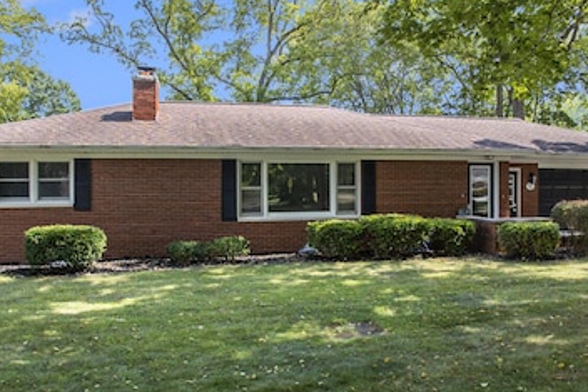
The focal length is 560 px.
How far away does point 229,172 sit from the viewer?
42.6 feet

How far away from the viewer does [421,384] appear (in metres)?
4.30

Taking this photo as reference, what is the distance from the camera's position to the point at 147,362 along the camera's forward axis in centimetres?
498

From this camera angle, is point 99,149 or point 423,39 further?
point 99,149

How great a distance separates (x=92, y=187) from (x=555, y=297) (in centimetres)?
949

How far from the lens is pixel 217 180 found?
1295cm

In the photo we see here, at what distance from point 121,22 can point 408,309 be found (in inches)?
1090

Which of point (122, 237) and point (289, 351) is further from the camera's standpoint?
point (122, 237)

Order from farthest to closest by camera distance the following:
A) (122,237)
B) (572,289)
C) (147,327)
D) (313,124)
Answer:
(313,124) > (122,237) > (572,289) > (147,327)

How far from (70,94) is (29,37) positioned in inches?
1464

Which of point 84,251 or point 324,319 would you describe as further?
point 84,251

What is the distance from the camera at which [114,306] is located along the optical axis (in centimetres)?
750

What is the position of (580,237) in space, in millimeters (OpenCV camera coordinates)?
(6252, 914, 11937)

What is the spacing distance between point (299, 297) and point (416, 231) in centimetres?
490

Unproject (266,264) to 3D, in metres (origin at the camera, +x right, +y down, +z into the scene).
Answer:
(-0.55, 1.40, 11.39)

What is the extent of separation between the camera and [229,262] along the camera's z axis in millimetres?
11769

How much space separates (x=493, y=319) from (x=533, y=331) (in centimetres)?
61

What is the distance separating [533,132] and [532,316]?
43.4 feet

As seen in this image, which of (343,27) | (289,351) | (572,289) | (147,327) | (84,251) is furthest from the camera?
(343,27)

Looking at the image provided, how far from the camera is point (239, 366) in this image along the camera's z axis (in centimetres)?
484

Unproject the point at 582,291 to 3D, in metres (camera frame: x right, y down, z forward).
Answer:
(4.18, 1.38, 7.92)

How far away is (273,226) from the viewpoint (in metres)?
13.3

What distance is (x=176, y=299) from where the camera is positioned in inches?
310
